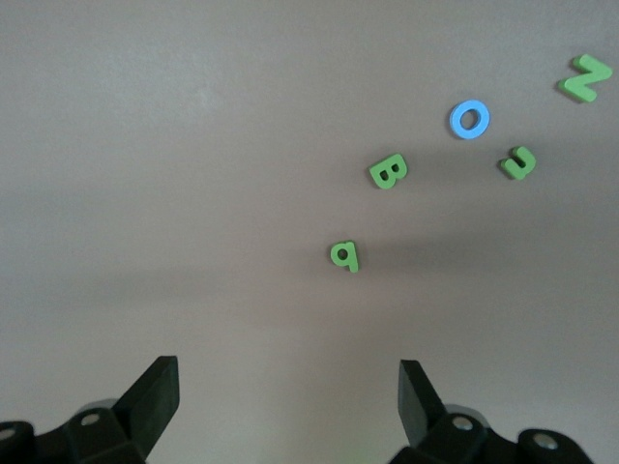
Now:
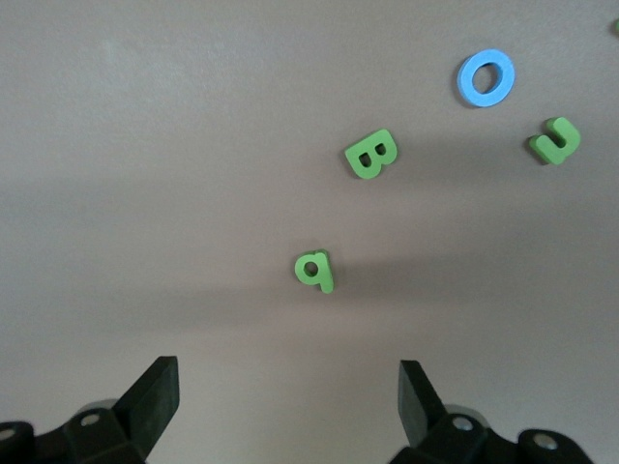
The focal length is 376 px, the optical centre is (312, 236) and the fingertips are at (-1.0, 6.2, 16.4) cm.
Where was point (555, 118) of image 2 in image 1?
[518, 147]
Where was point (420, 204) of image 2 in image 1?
[423, 207]
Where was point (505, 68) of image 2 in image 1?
[482, 112]
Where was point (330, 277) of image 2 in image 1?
[356, 261]
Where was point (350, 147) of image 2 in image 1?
[373, 166]
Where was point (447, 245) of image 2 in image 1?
[443, 237]
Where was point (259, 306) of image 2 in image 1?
[302, 283]
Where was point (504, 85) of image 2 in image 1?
[482, 124]
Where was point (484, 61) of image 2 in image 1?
[468, 107]
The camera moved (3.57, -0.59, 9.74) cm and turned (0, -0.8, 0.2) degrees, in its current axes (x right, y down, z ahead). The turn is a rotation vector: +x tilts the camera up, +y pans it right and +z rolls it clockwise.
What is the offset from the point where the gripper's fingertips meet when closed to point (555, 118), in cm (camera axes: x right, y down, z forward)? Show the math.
In image 1: (518, 147)
Lens distortion: small
Without the rotation = (518, 147) rotated by (0, 0.8, -0.2) degrees = (525, 146)
Disparity in x = 525 - 555 = -30 px
Pixels from centre = 525 - 312 = 213 px
Depth = (focal length * move right - pixels from centre * move ahead) / disparity = (376 * 3.57 - 213 * 9.74) / (-30) = (1342.32 - 2074.62) / (-30) = -732.3 / (-30) = 24.4 cm
Right of the camera: about 16.0 cm
Down from the camera: about -7.7 cm
Offset = (right, down, depth) - fingertips = (16.0, -7.7, 24.4) - (-1.0, 6.2, 16.4) = (17.0, -13.9, 8.0) cm
Would the fingertips close on that exact spot? no
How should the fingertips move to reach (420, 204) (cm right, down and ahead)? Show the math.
In image 1: (423, 207)
Lens distortion: small
Without the rotation = (423, 207) rotated by (0, 0.8, -0.2) degrees = (429, 206)
Disparity in x = 429 - 420 = 9 px, too small to triangulate
Estimated depth: about 26.2 cm
Right of the camera = (x - centre x) * depth / focal length = (420 - 312) * 26.2 / 376 = 7.5 cm
Down from the camera = (y - centre y) * depth / focal length = (204 - 236) * 26.2 / 376 = -2.2 cm
Offset = (right, down, depth) - fingertips = (7.5, -2.2, 26.2) - (-1.0, 6.2, 16.4) = (8.5, -8.4, 9.8) cm
Would the fingertips close on that exact spot? no
